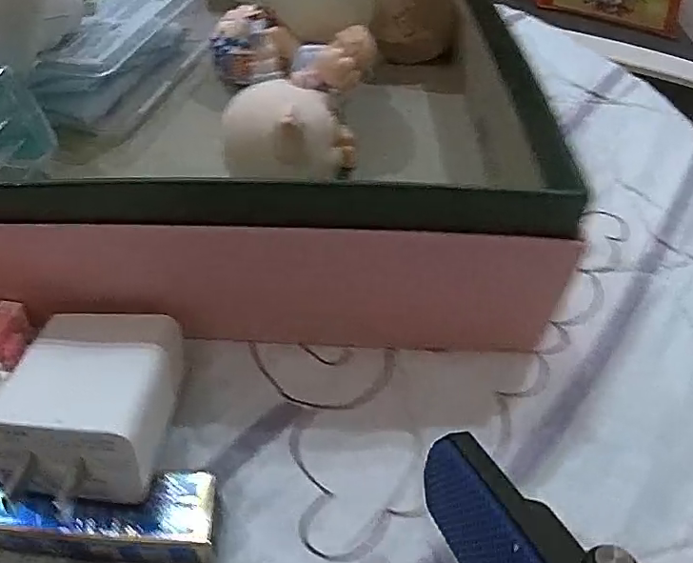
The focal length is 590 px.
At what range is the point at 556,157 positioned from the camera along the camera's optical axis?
5.87 inches

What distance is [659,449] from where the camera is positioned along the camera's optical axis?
15.1 cm

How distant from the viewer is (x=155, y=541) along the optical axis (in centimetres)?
12.0

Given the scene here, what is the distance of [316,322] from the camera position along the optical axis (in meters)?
0.16

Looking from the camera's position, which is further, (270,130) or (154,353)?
(270,130)

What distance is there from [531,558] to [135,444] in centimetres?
8.4

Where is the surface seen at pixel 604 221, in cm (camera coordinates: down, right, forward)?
(-2.1, 10.0, 20.7)

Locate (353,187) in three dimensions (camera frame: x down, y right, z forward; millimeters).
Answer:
(-20, 2, 128)

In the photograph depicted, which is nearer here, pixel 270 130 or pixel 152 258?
pixel 152 258

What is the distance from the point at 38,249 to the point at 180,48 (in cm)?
14.2

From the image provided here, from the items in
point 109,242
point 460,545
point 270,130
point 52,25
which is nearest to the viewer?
point 460,545

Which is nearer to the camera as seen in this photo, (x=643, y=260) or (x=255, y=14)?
(x=643, y=260)

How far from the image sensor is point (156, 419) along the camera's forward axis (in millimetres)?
132

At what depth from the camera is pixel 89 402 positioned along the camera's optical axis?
0.12m

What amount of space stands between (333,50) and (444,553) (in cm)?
15.1

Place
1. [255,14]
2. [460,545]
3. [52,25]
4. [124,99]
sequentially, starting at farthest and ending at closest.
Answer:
[255,14] → [124,99] → [52,25] → [460,545]

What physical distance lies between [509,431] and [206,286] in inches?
3.60

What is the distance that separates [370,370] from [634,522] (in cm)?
8.9

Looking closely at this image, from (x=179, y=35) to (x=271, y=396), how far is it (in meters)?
0.17

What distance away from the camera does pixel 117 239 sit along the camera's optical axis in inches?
5.32

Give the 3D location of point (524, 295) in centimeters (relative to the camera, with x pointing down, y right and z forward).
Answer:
(0.4, 4.8, 15.2)

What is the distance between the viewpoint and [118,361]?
13.3 cm

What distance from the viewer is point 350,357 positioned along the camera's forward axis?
0.17 metres
